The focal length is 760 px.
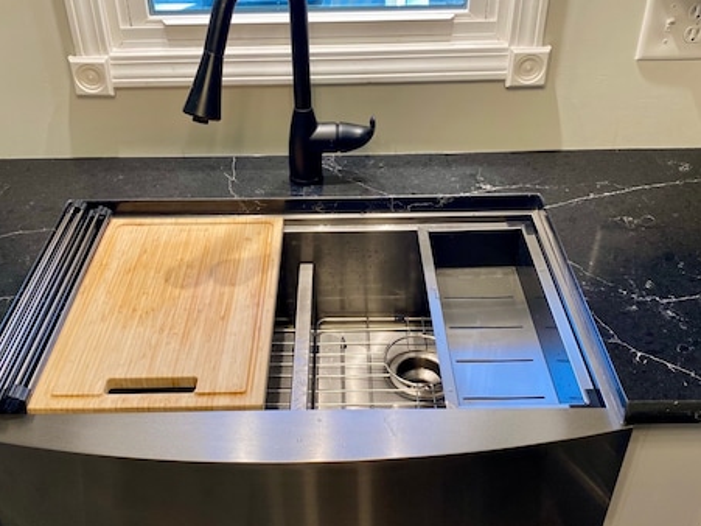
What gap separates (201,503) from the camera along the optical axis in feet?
2.98

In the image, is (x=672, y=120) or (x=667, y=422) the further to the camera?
(x=672, y=120)

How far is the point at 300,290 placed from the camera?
1226mm

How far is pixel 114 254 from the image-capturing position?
3.93ft

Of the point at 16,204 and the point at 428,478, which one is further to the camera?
the point at 16,204

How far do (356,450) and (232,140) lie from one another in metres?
0.73

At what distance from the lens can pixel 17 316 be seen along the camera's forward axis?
1.04 metres

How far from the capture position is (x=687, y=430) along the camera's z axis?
0.93 m

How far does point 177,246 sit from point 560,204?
0.64 m

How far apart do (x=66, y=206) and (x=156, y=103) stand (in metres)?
0.25

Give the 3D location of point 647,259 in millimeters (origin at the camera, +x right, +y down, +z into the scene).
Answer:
(446, -6, 1147)

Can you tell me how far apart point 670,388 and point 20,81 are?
1.15 m

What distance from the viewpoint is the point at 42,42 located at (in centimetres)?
130

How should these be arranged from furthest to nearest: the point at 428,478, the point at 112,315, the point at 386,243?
1. the point at 386,243
2. the point at 112,315
3. the point at 428,478

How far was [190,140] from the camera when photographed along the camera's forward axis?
1399mm

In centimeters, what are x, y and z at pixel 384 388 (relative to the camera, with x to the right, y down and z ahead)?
(5, 20, 119)

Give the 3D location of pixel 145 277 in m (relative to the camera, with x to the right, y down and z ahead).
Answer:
(-0.31, 0.02, 1.15)

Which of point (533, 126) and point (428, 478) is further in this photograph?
point (533, 126)

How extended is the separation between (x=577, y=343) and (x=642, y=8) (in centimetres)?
63

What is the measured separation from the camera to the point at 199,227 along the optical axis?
1261 mm

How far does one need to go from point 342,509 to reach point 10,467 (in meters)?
0.41

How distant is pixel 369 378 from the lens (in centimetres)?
121

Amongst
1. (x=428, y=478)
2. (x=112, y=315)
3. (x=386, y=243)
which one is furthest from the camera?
(x=386, y=243)
